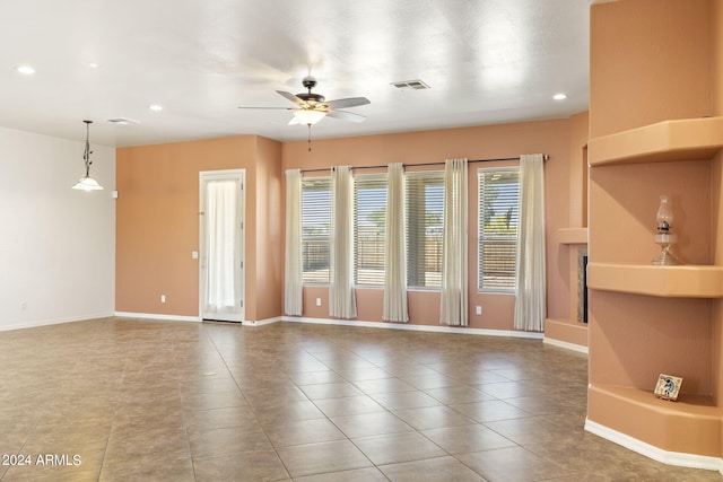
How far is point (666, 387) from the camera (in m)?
3.51
